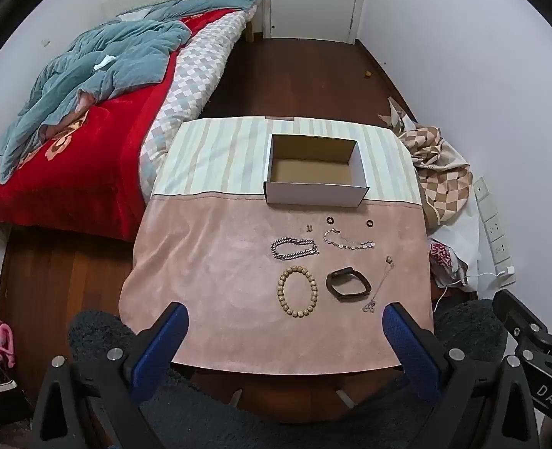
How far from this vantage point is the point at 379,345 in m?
0.322

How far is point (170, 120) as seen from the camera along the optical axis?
21.01 inches

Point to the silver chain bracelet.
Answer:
(294, 248)

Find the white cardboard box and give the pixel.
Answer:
(316, 177)

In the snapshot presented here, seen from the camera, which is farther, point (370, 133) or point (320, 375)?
point (370, 133)

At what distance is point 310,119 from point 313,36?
205.7 centimetres

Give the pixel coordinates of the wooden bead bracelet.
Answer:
(298,292)

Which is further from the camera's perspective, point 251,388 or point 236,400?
point 251,388

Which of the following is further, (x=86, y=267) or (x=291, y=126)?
(x=86, y=267)

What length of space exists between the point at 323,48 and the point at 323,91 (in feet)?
2.805

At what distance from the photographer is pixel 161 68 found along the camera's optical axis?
0.589 meters

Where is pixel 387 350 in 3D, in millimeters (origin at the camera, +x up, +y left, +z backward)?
(-206, -184, -318)

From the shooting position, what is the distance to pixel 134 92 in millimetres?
574

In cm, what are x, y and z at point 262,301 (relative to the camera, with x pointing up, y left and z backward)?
(-12.2, 2.2, -36.0)

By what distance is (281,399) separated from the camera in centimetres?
63.8

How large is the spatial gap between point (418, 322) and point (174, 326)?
403mm

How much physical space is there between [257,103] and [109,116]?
921mm

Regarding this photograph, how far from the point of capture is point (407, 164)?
1.610 feet

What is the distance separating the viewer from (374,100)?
1.320 m

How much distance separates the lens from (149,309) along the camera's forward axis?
1.140 feet

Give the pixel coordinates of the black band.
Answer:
[348, 283]

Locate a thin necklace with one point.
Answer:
(370, 306)
